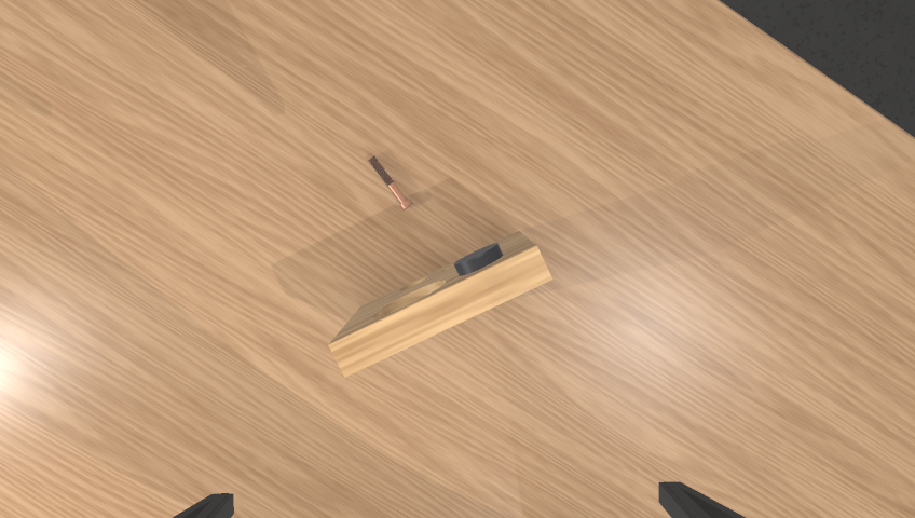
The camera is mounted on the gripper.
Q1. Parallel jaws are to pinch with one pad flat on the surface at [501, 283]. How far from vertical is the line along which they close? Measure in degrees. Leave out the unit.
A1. 0

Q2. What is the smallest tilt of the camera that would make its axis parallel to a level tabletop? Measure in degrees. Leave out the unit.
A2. 83

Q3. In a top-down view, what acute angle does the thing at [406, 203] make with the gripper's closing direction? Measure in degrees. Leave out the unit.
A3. 54

